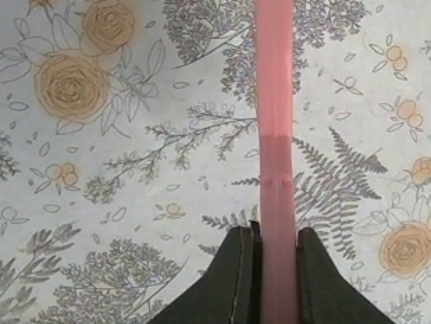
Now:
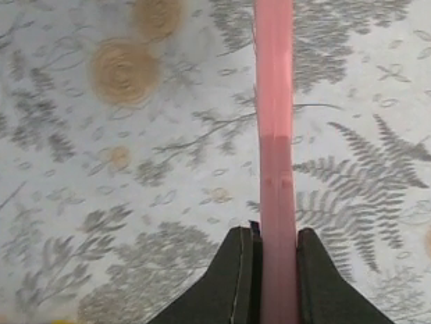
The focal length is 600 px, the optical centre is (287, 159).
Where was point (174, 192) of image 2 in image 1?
[125, 209]
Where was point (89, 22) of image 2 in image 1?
[35, 33]
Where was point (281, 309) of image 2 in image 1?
on the gripper
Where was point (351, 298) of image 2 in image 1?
on the gripper
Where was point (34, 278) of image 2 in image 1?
out of view
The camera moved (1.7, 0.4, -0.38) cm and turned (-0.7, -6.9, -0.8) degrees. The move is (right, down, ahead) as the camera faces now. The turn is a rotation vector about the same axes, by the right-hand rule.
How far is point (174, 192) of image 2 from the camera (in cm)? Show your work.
In image 1: (125, 209)
Lens distortion: small
Without the rotation = (125, 209) rotated by (0.7, 6.9, 0.8) degrees = (200, 199)
Disparity in x = 200 − 174 = 26 px
Pixels from centre = 200 − 287 = -87 px
Depth = (focal length × move right − pixels from centre × move ahead) ÷ disparity = (600 × 1.7 − (-87) × (-0.38)) ÷ 26 = (1020 − 33.06) ÷ 26 = 986.94 ÷ 26 = 38.0 cm
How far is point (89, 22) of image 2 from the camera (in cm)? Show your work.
In image 1: (35, 33)
Lens distortion: small
Without the rotation = (35, 33) rotated by (0.7, 6.9, 0.8) degrees = (117, 28)
Disparity in x = 117 − 89 = 28 px
Pixels from centre = 117 − 287 = -170 px
Depth = (focal length × move right − pixels from centre × move ahead) ÷ disparity = (600 × 1.7 − (-170) × (-0.38)) ÷ 28 = (1020 − 64.6) ÷ 28 = 955.4 ÷ 28 = 34.1 cm
